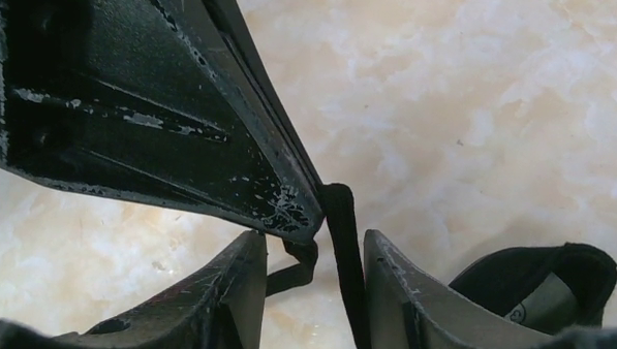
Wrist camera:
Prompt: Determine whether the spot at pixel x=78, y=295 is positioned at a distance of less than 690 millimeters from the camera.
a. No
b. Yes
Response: b

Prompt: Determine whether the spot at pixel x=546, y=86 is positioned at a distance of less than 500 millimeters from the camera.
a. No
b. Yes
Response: b

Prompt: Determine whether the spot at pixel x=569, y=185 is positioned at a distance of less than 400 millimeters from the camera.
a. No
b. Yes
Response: b

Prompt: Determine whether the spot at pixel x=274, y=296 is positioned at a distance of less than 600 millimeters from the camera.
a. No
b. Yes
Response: b

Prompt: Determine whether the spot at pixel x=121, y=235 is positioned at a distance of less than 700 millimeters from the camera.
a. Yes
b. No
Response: a

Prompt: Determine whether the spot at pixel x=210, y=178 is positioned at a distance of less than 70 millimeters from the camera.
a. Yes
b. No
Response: b

